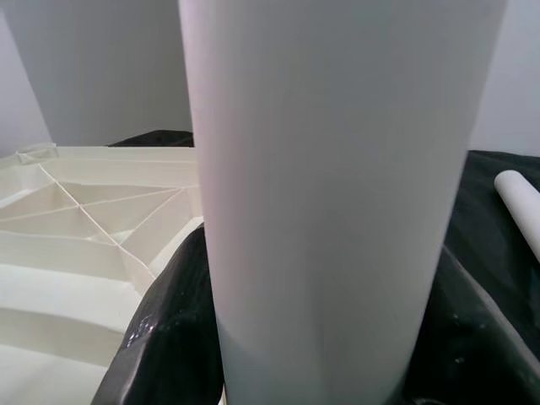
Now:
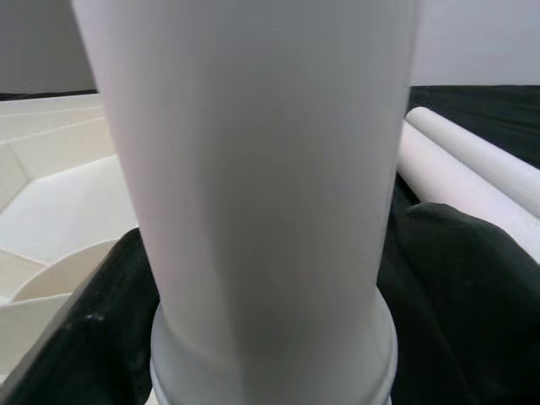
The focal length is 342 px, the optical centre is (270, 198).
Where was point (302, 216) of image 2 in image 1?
out of view
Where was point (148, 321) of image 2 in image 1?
on the gripper
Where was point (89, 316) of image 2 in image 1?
on the gripper
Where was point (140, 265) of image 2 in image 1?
on the gripper
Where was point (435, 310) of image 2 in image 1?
on the gripper
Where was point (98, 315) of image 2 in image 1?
on the gripper
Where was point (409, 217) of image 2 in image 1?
on the gripper
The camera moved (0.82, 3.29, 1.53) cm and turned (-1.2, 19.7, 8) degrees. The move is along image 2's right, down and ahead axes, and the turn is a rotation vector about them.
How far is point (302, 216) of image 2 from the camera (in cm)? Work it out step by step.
Same point in image 1: out of view, so can't triangulate
Depth by eye ≈ 5.2 cm
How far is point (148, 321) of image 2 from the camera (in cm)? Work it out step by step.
Same point in image 1: it moves with the camera, so can't triangulate
Depth by eye ≈ 6.6 cm
